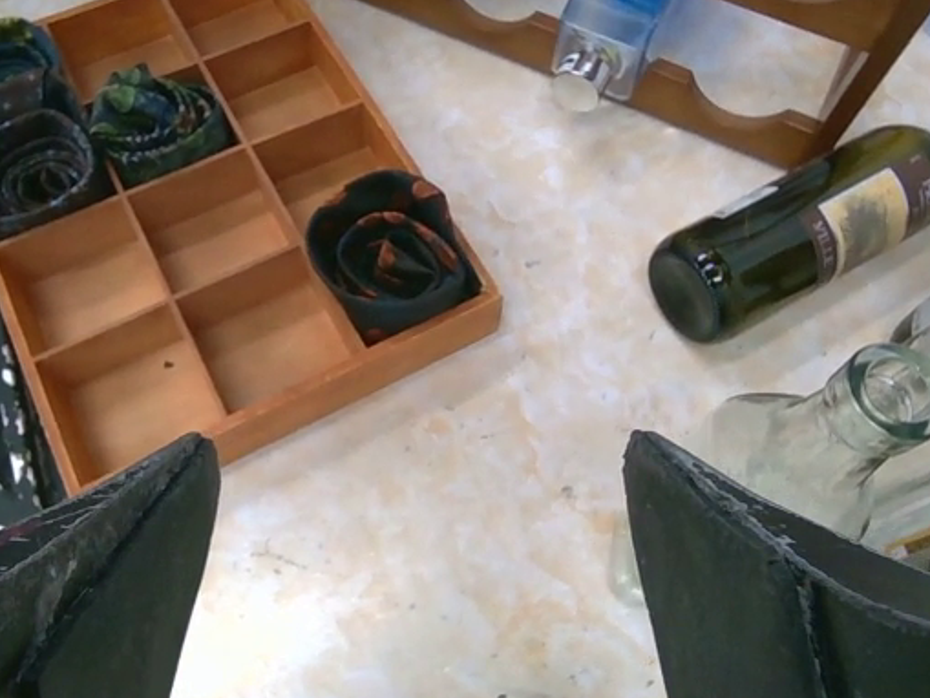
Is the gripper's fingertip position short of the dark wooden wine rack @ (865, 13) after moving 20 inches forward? Nope.
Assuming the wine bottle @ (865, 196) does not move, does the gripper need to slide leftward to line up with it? Nope.
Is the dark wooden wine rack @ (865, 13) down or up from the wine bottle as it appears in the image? up
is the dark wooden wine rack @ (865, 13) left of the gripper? Nope.
